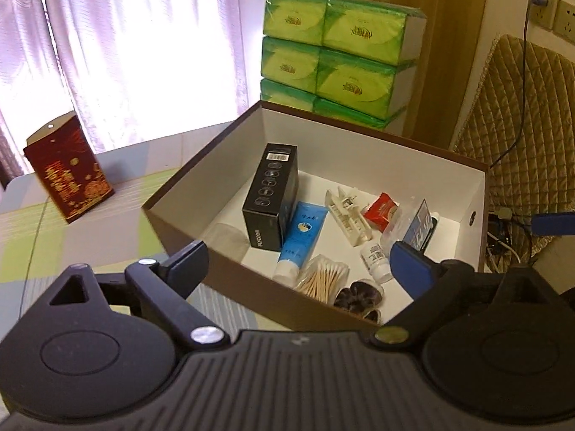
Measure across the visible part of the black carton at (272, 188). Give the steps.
Actual size ≈ 14.0 cm
Opposite edges: (256, 247), (285, 144)
Apparent size = √((285 - 256)² + (247 - 144)²) = 107 px
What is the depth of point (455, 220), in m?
0.411
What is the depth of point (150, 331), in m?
0.057
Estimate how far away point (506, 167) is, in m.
0.684
